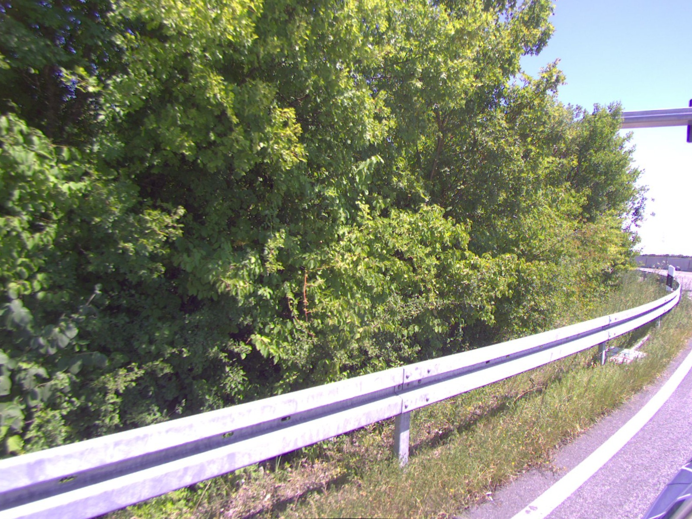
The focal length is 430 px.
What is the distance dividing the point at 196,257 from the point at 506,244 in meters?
4.54

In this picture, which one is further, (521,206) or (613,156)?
(613,156)

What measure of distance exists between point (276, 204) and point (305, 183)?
0.64 m

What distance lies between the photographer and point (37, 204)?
8.26 ft

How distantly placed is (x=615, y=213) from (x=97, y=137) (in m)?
16.0

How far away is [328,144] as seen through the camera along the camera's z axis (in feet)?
11.1

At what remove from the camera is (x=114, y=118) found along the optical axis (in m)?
2.79

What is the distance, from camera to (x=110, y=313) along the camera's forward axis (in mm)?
3063

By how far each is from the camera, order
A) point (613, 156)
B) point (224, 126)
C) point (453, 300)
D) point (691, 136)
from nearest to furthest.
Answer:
point (224, 126) < point (453, 300) < point (613, 156) < point (691, 136)

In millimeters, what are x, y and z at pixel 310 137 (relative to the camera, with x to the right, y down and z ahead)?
(-255, -840, 3056)

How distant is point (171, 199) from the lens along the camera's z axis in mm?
3666

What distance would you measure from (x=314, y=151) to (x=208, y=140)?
3.34 ft

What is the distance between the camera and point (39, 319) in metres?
2.51

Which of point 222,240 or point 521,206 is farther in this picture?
point 521,206

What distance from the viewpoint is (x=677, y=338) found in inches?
286

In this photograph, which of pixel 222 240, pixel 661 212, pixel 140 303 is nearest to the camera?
pixel 140 303

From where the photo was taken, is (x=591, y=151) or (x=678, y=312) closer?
(x=678, y=312)

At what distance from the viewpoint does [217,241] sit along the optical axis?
3.59 meters

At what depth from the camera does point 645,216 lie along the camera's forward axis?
15.4 metres

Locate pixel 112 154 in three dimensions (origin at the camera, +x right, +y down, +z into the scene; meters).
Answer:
(-1.49, -0.65, 2.76)

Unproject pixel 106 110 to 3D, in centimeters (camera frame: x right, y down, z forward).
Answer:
(-155, -93, 278)

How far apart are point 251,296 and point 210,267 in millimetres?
511

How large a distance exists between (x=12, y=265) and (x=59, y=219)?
41 centimetres
